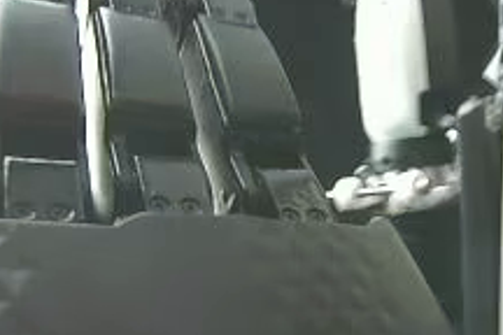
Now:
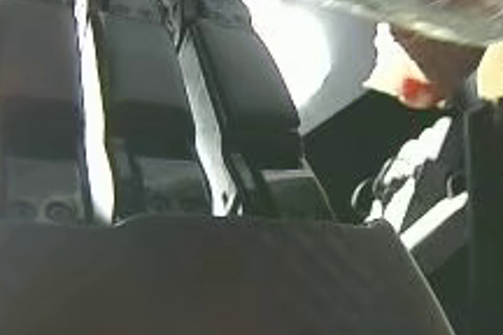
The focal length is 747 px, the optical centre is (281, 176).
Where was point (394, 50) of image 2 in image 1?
out of view
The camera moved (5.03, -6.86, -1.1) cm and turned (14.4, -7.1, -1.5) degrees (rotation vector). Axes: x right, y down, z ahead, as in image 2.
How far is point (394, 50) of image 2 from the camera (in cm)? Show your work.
Match in image 1: out of view, so can't triangulate
Estimated depth ≈ 42.5 cm
